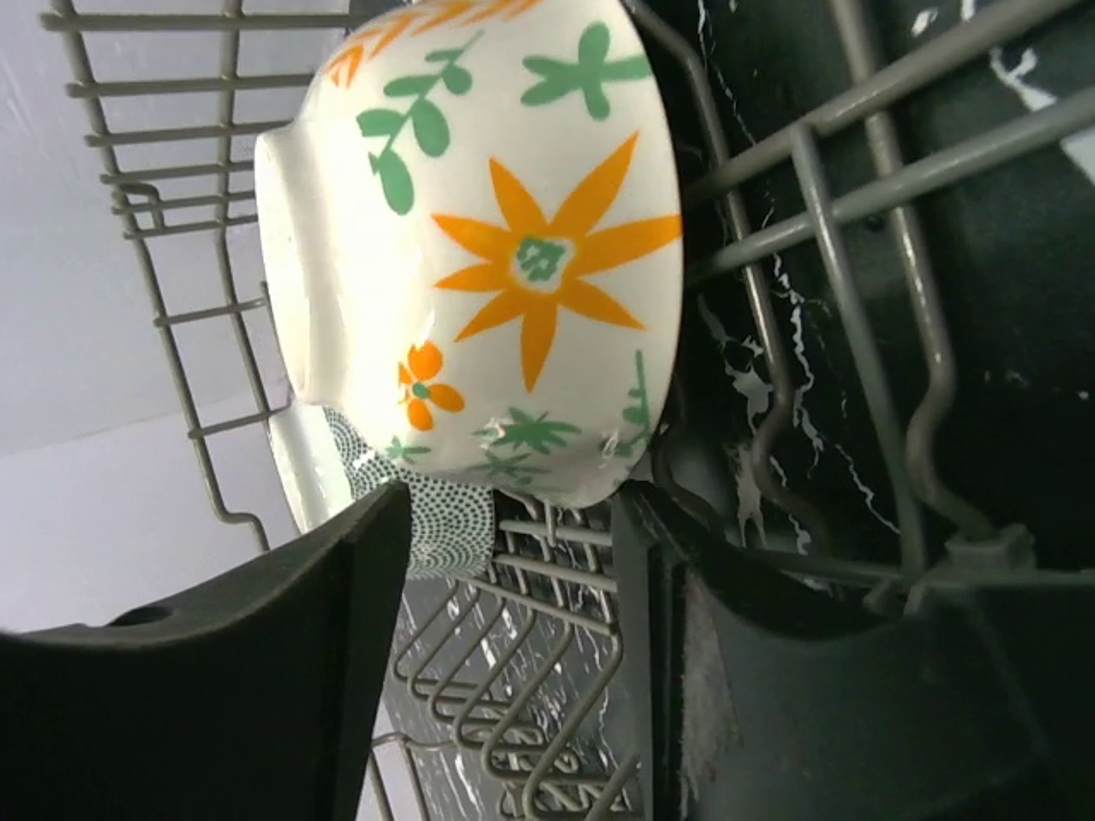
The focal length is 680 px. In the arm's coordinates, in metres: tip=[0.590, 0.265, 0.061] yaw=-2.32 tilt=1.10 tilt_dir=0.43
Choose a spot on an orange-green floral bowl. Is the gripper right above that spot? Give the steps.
Orange-green floral bowl: at (469, 204)
Where the gripper would land: (642, 449)
Error right in the picture ≈ 0.009 m (measured in the arm's xy plane; from this camera angle, the point appears left of the landing spot)
Error up in the picture ≈ 0.065 m
Picture right, in the arm's axes = (cos(yaw), sin(yaw)) = (cos(-2.32), sin(-2.32)) = (-0.681, -0.732)
Picture up, in the arm's axes = (-sin(yaw), cos(yaw)) = (0.732, -0.681)
Move = error right · picture right + error up · picture up = 0.009 · (-0.681, -0.732) + 0.065 · (0.732, -0.681) = (0.041, -0.051) m
Goal = tip + move = (0.590, 0.265) + (0.041, -0.051) = (0.631, 0.214) m
Distance to move = √(0.041² + (-0.051)²) = 0.065 m
Lined up (within 0.02 m)? 0.065 ≥ 0.02, so no
